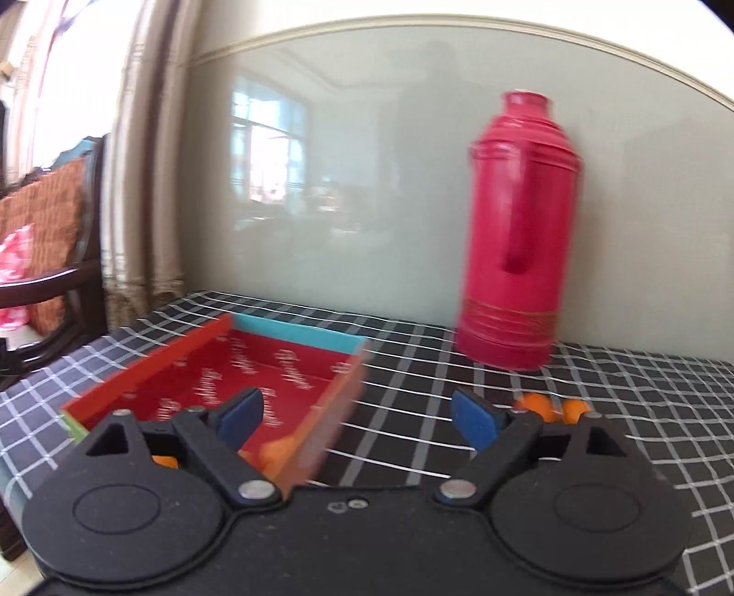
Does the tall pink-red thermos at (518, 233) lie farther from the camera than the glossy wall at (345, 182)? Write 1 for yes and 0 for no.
0

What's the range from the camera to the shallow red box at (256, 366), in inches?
~15 in

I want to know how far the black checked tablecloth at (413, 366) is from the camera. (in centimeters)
~40 cm

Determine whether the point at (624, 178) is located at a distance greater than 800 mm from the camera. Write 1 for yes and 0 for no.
0

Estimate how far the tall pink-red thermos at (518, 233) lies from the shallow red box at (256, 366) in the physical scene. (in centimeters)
~33 cm

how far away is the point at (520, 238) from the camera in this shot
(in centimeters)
~34 cm

